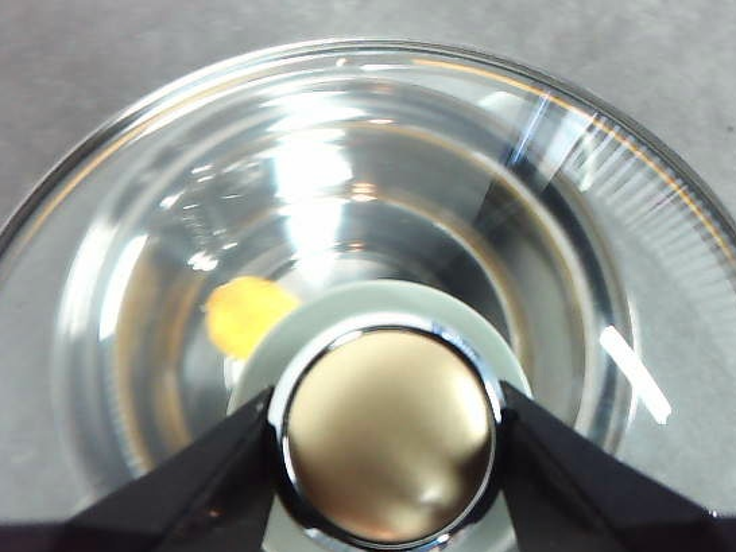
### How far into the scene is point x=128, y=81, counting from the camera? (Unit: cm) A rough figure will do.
43

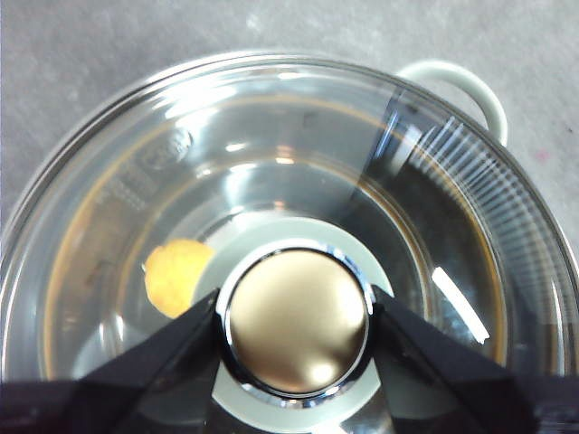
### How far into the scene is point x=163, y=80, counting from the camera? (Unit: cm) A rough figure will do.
17

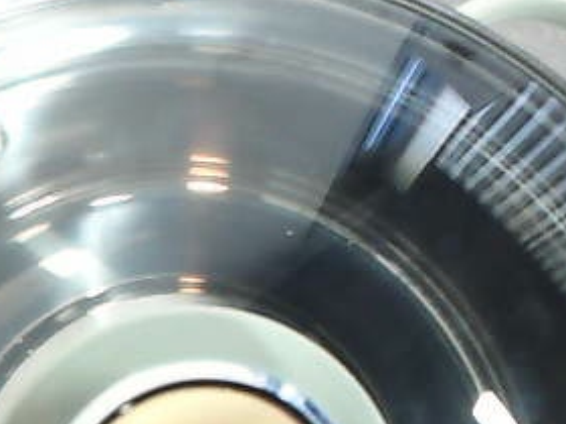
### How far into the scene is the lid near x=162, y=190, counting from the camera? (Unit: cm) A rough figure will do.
22

